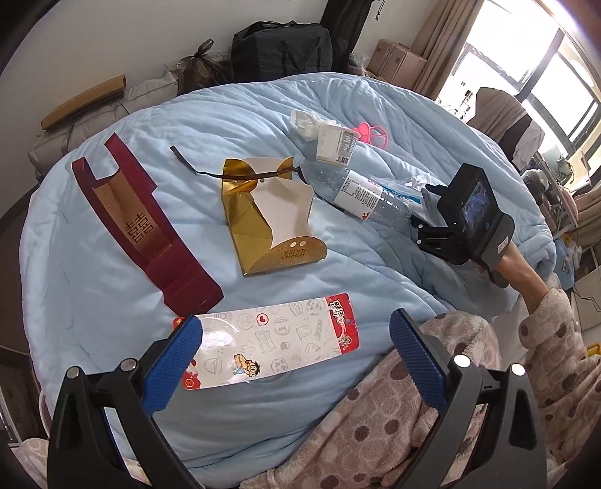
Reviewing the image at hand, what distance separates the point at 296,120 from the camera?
0.33 meters

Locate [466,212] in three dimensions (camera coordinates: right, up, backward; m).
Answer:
(0.191, 0.044, -0.207)

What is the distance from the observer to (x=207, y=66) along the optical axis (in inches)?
29.95

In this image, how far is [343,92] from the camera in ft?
1.59

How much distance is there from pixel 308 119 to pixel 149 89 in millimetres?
751

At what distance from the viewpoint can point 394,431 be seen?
16.3 centimetres

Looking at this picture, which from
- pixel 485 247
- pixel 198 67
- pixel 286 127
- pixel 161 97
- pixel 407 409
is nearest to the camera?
pixel 407 409

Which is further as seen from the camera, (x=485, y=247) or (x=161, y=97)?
(x=161, y=97)

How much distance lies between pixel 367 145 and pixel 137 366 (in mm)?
448

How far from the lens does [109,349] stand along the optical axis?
0.17 m

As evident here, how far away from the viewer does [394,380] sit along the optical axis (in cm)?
20.8

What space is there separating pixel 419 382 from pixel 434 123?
647mm

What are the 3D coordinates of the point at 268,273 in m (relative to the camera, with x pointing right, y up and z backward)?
(-0.031, -0.023, -0.247)

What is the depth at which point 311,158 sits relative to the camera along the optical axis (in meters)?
0.37

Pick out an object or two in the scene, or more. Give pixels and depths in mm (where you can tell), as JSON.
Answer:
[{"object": "spotted fleece blanket", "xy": [375, 414], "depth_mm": 191}, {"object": "bottle", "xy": [357, 192], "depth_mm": 328}, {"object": "gold box", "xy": [270, 222], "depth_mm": 242}, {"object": "maroon card sleeve", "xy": [142, 230], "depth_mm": 159}, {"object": "light blue quilt", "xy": [94, 301]}]

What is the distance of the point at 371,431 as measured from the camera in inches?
7.03

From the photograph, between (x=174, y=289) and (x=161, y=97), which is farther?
(x=161, y=97)

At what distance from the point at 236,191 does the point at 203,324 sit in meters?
0.15
